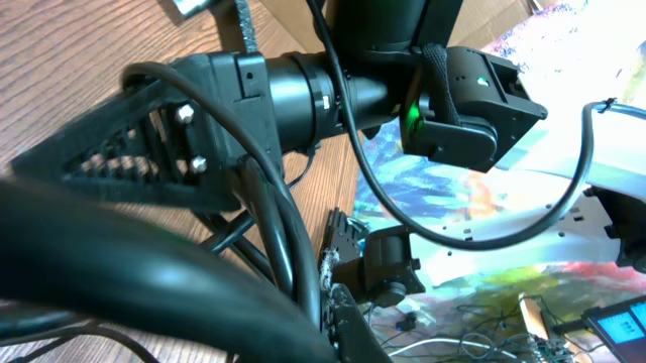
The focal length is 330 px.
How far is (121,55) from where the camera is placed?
422 millimetres

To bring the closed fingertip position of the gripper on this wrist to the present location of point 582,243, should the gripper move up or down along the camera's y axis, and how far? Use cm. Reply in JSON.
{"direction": "down", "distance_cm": 2.5}

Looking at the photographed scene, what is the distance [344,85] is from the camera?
0.18 metres

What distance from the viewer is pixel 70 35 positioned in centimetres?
38.3

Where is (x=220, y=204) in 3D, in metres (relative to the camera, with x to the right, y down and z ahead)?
(-0.046, 0.010, 0.145)

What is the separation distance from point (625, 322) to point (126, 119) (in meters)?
1.58

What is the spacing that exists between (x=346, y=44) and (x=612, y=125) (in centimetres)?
20.6

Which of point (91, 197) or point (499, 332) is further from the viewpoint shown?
point (499, 332)

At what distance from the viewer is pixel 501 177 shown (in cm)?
98.8

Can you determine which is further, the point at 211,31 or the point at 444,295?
the point at 444,295

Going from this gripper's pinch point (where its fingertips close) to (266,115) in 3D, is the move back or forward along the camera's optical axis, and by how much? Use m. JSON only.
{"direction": "forward", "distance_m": 0.056}

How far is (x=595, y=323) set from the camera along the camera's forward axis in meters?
1.17

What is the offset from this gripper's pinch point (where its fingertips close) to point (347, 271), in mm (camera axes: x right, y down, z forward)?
(33, 88, 351)

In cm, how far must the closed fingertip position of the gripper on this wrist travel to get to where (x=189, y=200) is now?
7.8

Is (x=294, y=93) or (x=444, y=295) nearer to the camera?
(x=294, y=93)

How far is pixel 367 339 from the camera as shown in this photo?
0.06 metres

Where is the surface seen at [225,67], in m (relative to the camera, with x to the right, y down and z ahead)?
(-0.040, -0.047, 0.133)

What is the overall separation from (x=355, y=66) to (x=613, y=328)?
1515 millimetres

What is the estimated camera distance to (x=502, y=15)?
69.0cm

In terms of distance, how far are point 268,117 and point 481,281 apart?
1.43 m

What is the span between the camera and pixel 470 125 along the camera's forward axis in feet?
0.62

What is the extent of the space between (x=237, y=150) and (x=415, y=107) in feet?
0.36

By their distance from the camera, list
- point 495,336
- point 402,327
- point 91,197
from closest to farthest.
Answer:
point 91,197 < point 495,336 < point 402,327

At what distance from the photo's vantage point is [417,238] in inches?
15.62

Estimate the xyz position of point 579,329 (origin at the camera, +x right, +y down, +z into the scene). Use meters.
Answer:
(1.018, 0.586, 1.292)

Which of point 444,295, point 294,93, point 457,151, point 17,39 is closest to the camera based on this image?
point 294,93

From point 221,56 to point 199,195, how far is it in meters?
0.06
